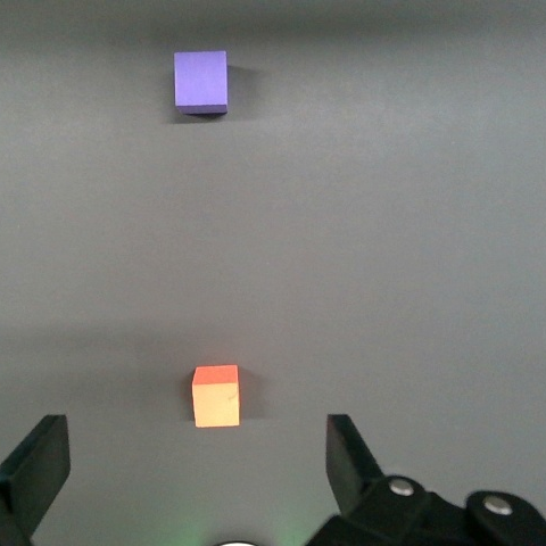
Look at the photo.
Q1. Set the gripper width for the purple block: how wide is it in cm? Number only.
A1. 6.0

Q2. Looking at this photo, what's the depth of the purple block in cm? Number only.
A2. 51.2

